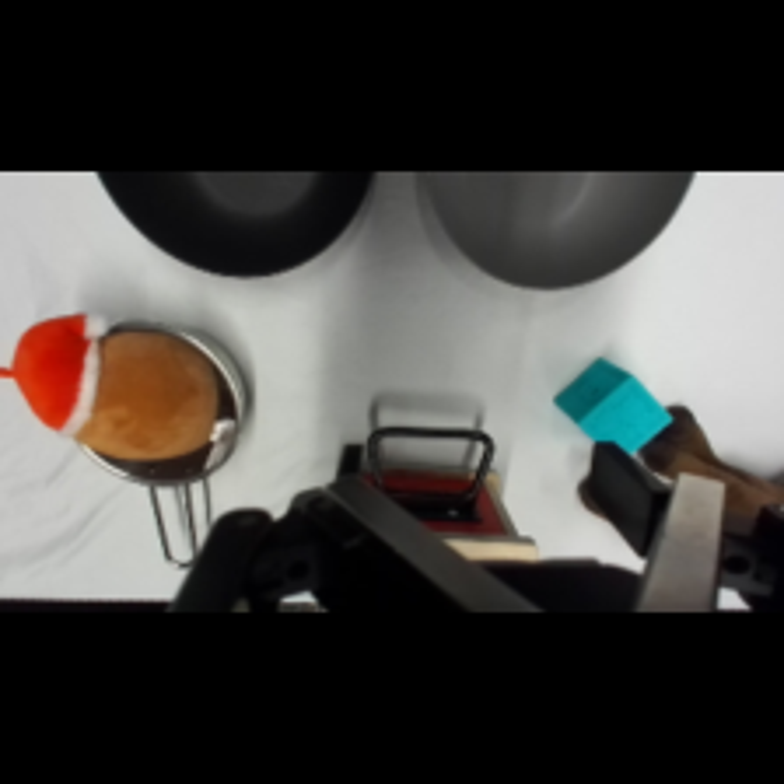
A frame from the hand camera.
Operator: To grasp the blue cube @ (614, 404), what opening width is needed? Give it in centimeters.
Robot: Around 5.3cm, I'd say.
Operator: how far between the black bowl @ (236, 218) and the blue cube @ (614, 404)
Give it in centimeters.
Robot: approx 32.5cm
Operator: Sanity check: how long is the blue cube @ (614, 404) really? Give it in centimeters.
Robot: I'd say 7.8cm.
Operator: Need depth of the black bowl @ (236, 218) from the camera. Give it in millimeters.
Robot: The black bowl @ (236, 218) sits about 320mm away.
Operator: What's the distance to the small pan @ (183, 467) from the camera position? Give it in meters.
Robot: I'd estimate 0.346m.
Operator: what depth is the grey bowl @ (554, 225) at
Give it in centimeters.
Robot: I'd say 33.3cm.
